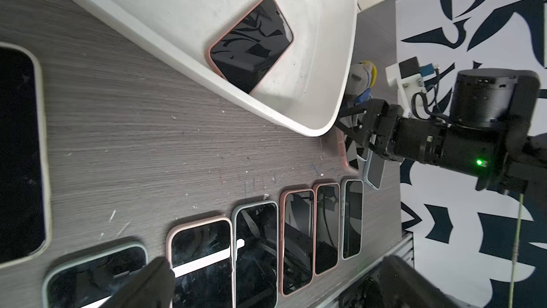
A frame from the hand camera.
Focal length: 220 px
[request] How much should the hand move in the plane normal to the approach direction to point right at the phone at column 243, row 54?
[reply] Left: 3.7 centimeters and up: 5.4 centimeters
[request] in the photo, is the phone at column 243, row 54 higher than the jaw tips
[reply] Yes
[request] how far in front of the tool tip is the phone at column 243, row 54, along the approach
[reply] Around 25.3 centimeters
